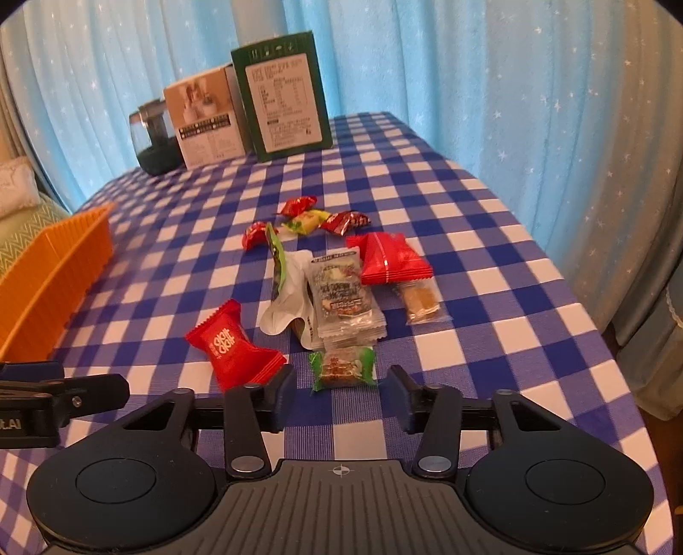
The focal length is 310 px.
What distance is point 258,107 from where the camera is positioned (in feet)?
1.37

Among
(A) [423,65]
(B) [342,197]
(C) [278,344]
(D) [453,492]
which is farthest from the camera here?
(A) [423,65]

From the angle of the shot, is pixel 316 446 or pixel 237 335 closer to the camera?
pixel 316 446

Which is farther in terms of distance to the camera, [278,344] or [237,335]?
[278,344]

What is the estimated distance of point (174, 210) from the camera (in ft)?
1.34

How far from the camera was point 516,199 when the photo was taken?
752 mm

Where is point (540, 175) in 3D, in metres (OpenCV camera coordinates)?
(0.526, -0.315, 0.681)

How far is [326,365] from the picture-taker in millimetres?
183

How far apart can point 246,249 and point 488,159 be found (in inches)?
27.91

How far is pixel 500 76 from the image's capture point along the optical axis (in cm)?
54.9

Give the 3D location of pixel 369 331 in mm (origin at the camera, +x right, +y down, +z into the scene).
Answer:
(17, 23, 198)

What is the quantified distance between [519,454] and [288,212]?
12.22 inches

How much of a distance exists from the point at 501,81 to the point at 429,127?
0.774ft

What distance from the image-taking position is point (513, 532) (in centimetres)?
3.5

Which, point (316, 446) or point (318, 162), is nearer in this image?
point (316, 446)

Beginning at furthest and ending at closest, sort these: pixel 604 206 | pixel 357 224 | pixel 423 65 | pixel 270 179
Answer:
pixel 604 206 > pixel 423 65 > pixel 270 179 > pixel 357 224

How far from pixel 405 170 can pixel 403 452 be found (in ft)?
1.10

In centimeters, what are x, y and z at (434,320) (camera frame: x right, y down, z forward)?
(6.2, 1.7, 20.6)

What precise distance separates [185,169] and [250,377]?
21.65 inches

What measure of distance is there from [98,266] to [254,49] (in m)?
0.38

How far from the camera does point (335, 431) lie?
166 mm

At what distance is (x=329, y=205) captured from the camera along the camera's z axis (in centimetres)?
34.5

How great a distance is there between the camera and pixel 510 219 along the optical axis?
11.18 inches
